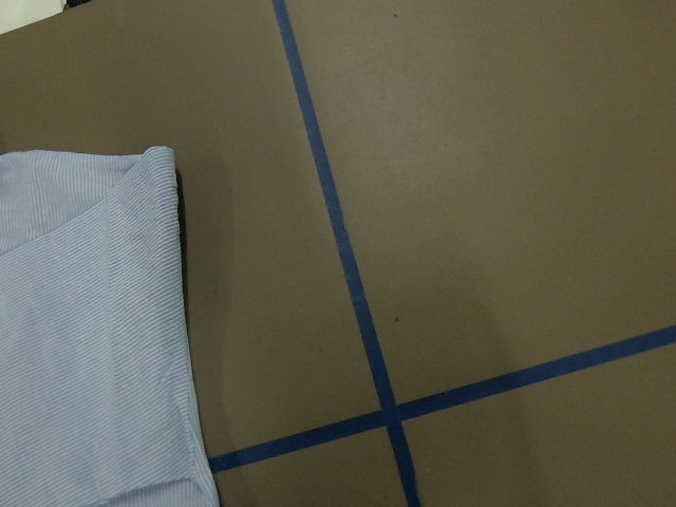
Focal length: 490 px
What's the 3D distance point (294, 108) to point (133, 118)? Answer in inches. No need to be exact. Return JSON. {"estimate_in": 5}
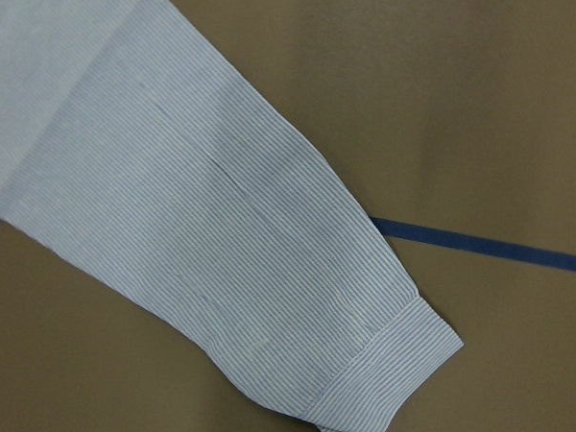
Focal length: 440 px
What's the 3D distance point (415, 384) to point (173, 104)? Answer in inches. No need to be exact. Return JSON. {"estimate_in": 9}
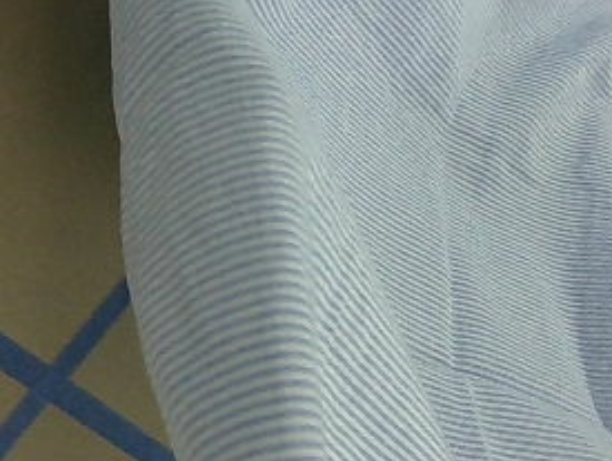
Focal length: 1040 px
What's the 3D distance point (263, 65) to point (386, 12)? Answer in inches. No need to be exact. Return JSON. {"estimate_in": 6}
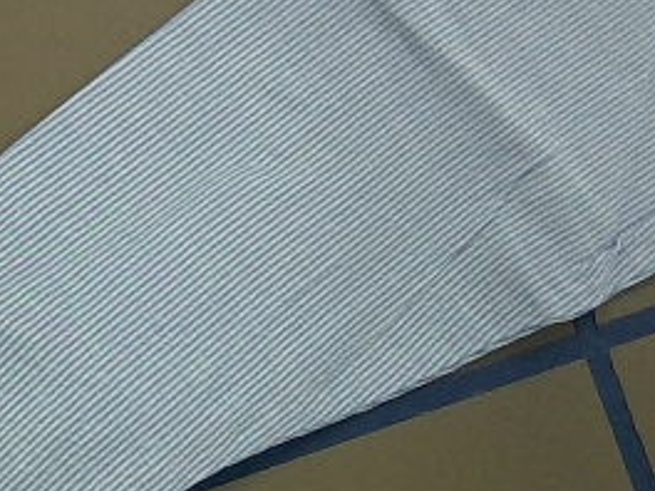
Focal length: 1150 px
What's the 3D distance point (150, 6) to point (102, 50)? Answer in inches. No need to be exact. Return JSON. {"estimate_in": 1}
